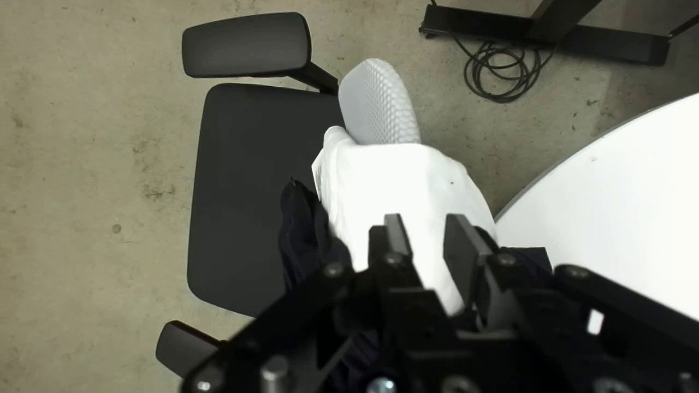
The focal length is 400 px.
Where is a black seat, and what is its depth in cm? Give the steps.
Pixel: (265, 123)
Endpoints: (244, 313), (277, 87)
Apparent span = √((277 - 244)² + (313 - 87)²) = 228 px
True span ≈ 48.2 cm
Depth = focal length × true span / apparent span = 400 × 48.2 / 228 = 84.6 cm
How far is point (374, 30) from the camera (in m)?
1.253
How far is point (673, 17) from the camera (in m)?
1.081
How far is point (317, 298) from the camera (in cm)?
10.7
